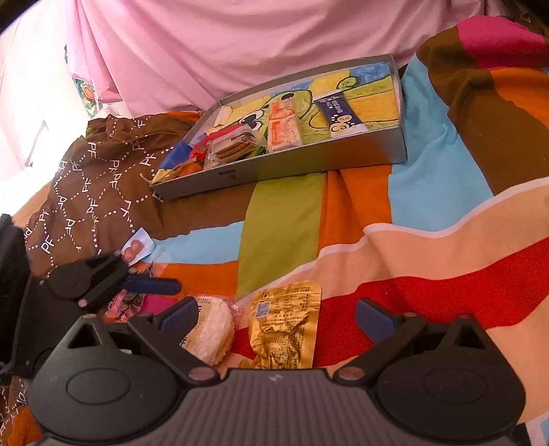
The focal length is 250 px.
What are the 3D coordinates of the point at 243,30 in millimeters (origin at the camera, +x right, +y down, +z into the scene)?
(-63, -385, 353)

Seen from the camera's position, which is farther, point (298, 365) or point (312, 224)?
point (312, 224)

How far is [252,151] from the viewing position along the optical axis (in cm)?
27.3

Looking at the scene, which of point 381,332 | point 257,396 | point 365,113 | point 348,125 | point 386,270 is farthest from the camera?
point 365,113

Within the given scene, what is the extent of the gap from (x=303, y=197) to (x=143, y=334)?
18.1 centimetres

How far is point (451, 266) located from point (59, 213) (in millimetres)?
605

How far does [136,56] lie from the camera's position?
16.40 inches

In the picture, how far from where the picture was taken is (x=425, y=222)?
14.9 centimetres

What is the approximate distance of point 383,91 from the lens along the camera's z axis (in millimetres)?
279

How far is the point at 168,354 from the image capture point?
63mm

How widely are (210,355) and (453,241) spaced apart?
18.8cm

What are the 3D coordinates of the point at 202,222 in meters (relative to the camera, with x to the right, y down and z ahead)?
(-0.088, -0.019, 0.290)

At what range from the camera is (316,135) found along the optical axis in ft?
0.893

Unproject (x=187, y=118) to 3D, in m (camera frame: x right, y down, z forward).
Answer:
(-0.177, -0.236, 0.444)

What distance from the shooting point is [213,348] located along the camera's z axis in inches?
7.06

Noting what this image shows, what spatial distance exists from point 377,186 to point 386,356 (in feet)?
0.483

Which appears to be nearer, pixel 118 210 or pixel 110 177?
pixel 118 210

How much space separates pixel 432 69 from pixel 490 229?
0.594ft

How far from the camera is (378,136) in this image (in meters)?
0.176

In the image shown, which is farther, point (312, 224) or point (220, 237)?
point (220, 237)

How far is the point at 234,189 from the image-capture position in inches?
11.27

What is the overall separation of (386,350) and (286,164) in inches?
7.78

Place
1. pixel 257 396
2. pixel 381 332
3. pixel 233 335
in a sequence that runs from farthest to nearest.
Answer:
1. pixel 233 335
2. pixel 381 332
3. pixel 257 396
